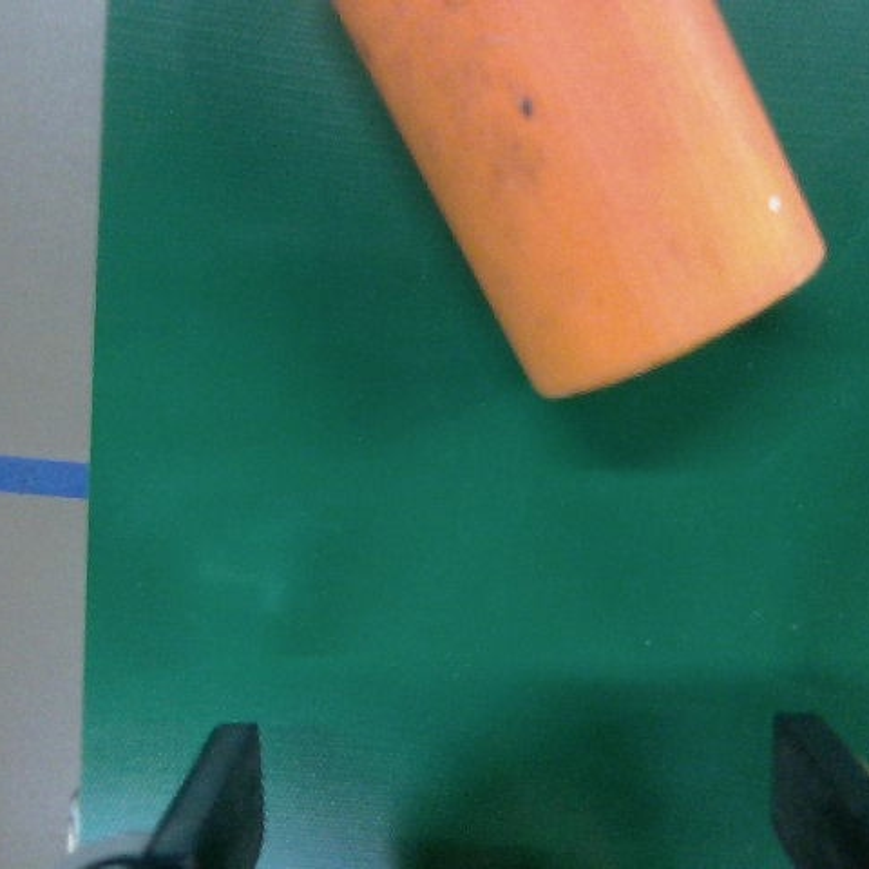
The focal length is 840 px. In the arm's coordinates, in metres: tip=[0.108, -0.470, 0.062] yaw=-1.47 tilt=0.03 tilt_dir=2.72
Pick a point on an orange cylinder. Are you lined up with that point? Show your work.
Orange cylinder: pixel (600, 158)
Where the gripper would land: (510, 737)
Error right in the image: about 0.013 m
Error up in the image: about 0.101 m
Image right, in the arm's axes = (cos(yaw), sin(yaw)) = (cos(-1.47), sin(-1.47)) = (0.101, -0.995)
Image up, in the arm's axes = (-sin(yaw), cos(yaw)) = (0.995, 0.101)
Move = error right * image right + error up * image up = 0.013 * (0.101, -0.995) + 0.101 * (0.995, 0.101) = (0.102, -0.003) m
Goal = tip + move = (0.108, -0.470) + (0.102, -0.003) = (0.210, -0.473) m
Length of the move = sqrt(0.102^2 + (-0.003)^2) = 0.102 m
Lined up (within 0.02 m)? 0.102 >= 0.02, so no
